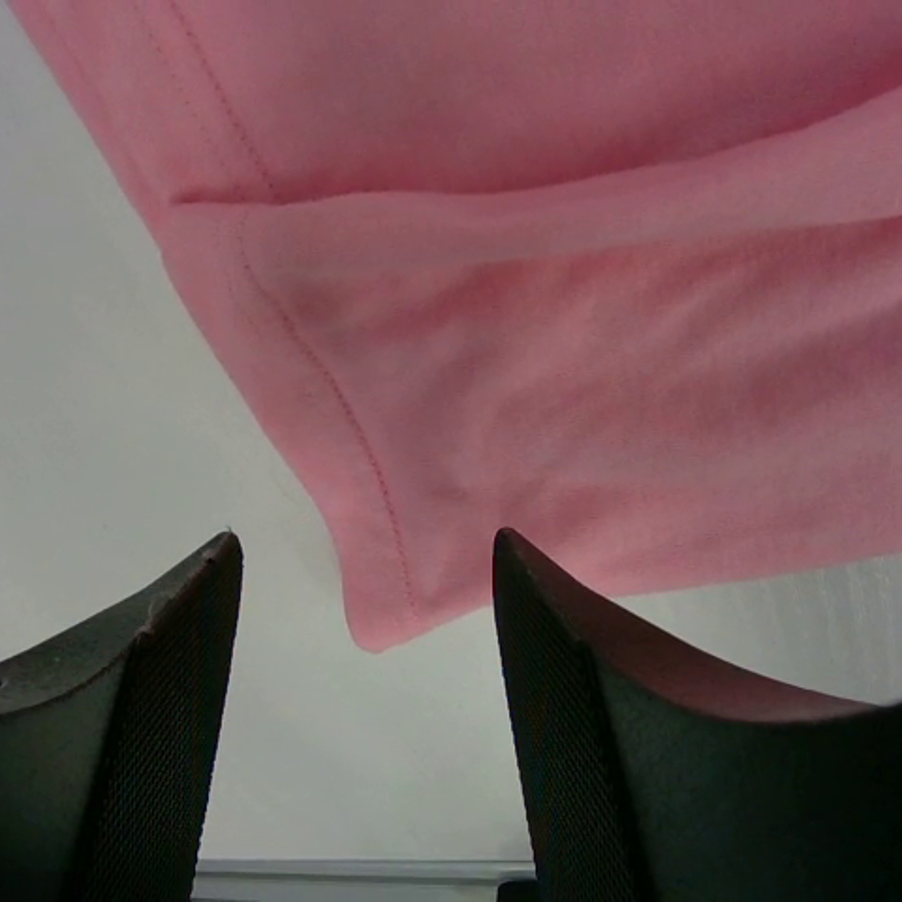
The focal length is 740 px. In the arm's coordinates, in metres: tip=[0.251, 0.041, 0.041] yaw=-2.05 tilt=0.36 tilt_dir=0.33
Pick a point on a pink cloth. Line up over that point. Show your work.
Pink cloth: pixel (589, 273)
Going straight down, the gripper lands at: (392, 464)
Gap right in the image ≈ 0.035 m
Gap up in the image ≈ 0.049 m
Image right, in the arm's axes = (cos(yaw), sin(yaw)) = (cos(-2.05), sin(-2.05)) = (-0.461, -0.887)
Image up, in the arm's axes = (-sin(yaw), cos(yaw)) = (0.887, -0.461)
Move = gap right × image right + gap up × image up = 0.035 × (-0.461, -0.887) + 0.049 × (0.887, -0.461) = (0.027, -0.054) m
Goal = tip + move = (0.251, 0.041) + (0.027, -0.054) = (0.278, -0.013) m
Distance to move = √(0.027² + (-0.054)²) = 0.060 m
Lined up to begin with (within 0.02 m)? 0.060 ≥ 0.02, so no
